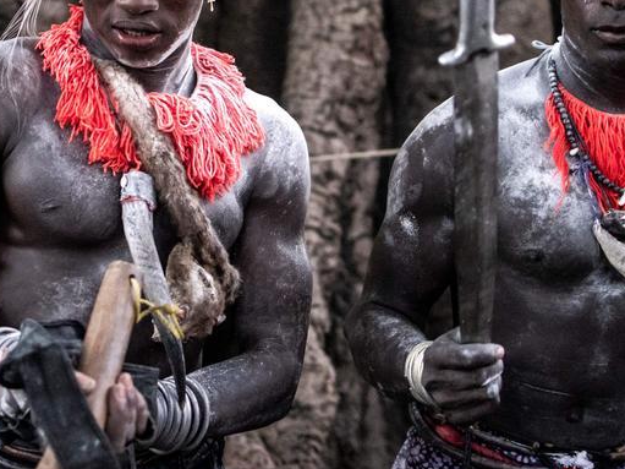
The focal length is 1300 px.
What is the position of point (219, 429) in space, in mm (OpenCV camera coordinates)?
(-205, 428, 2874)

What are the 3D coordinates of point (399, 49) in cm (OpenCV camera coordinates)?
(37, -79, 563)

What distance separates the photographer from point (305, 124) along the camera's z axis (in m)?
5.16

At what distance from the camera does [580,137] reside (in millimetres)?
3218

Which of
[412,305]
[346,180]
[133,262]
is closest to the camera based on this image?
[133,262]

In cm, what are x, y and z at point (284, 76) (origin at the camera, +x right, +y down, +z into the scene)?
(-12, -68, 562)

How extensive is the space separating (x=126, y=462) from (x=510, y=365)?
3.66 ft

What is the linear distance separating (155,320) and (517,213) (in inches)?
39.8

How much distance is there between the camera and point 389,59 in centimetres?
561

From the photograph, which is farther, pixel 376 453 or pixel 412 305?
pixel 376 453

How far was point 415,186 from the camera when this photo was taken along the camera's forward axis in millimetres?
3220

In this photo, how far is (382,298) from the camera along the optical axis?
3.28m

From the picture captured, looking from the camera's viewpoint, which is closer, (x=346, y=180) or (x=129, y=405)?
(x=129, y=405)

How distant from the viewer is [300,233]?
3.16m

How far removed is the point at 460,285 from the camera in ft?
8.89

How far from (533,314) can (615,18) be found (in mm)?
721

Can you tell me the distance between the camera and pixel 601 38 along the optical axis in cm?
318

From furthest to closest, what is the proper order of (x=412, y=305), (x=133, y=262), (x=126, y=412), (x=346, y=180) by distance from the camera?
1. (x=346, y=180)
2. (x=412, y=305)
3. (x=133, y=262)
4. (x=126, y=412)

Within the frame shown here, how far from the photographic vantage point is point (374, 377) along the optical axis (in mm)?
3179

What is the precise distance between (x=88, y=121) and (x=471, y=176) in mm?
876

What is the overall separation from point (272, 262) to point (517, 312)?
0.60 metres

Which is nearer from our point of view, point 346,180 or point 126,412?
point 126,412

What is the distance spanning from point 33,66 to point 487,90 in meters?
1.09
